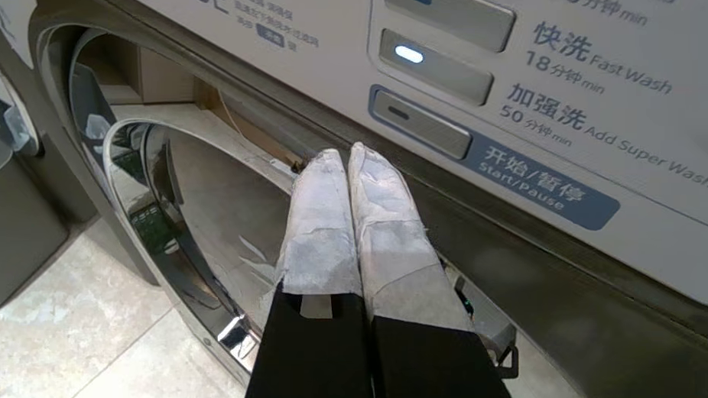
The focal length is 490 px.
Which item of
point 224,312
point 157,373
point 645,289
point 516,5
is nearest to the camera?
point 516,5

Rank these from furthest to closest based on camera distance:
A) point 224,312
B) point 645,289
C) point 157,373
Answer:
point 157,373 > point 224,312 > point 645,289

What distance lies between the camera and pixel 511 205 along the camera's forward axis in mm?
140

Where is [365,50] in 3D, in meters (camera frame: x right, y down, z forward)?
(0.003, -0.038, 0.127)

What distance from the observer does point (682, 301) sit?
13.0 centimetres

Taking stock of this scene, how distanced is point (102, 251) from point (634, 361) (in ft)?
3.732

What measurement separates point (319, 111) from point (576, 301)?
0.311 feet

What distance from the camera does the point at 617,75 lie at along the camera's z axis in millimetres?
96

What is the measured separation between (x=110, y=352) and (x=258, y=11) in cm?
101.0

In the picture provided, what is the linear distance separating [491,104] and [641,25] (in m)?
0.036

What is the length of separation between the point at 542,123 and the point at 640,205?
28mm

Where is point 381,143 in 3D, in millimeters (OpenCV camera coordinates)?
(8, -17, 153)

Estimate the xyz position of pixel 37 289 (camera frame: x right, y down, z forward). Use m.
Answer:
(-0.693, 0.198, 1.023)

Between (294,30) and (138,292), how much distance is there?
1.034 metres

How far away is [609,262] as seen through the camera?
0.134 m

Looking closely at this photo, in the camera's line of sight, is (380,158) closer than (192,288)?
Yes

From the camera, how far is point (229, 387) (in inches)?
36.89

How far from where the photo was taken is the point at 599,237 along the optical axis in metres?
0.129

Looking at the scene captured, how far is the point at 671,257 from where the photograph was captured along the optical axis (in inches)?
4.76

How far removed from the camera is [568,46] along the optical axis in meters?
0.097

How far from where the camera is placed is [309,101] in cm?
15.5

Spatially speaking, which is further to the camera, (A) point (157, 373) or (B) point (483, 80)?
(A) point (157, 373)

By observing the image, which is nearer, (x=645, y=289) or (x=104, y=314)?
(x=645, y=289)
